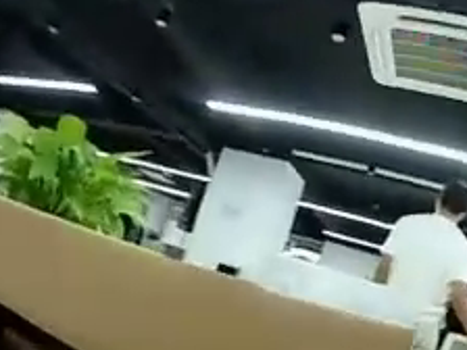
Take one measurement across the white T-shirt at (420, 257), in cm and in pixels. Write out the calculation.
Physical size ≈ 42.8 cm
Edges: (390, 233), (450, 281)
Size in the image = √((450 − 390)² + (281 − 233)²) = 77 px
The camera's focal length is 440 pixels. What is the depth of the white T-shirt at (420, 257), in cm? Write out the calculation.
Depth = focal length × physical size ÷ size in the image = 440 × 42.8 ÷ 77 = 244.6 cm
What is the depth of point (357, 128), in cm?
413.8
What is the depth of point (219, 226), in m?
5.264
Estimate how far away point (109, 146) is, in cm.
513.3
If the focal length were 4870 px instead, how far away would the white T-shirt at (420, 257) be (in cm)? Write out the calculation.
Depth = focal length × physical size ÷ size in the image = 4870 × 42.8 ÷ 77 = 2707.0 cm
